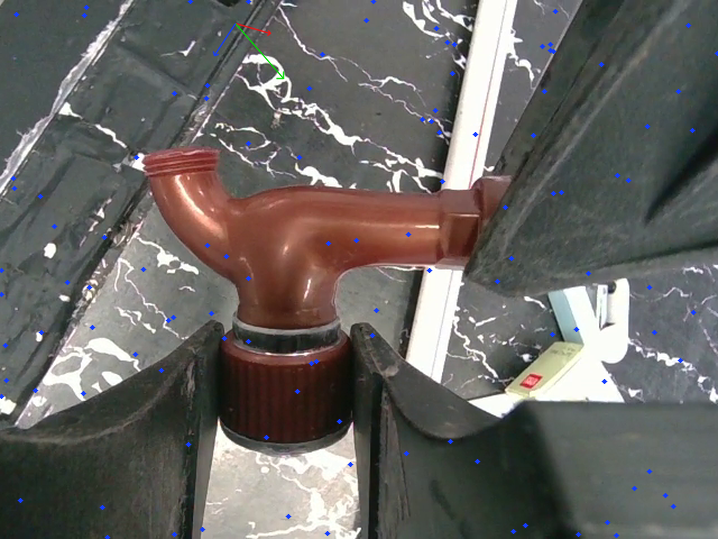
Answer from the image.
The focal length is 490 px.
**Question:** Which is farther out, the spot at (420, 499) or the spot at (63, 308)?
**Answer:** the spot at (63, 308)

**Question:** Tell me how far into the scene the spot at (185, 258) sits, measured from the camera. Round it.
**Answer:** roughly 29cm

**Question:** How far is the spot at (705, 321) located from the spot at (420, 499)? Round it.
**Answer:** roughly 47cm

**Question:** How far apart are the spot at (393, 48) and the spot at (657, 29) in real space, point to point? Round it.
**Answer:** roughly 29cm

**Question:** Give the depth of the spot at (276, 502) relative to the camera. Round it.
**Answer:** roughly 31cm

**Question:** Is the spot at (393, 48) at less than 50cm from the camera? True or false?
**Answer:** true

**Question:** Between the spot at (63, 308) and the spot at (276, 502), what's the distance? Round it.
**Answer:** roughly 18cm

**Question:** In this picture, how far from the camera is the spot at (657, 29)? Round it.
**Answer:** roughly 7cm

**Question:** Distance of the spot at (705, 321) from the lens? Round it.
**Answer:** roughly 43cm

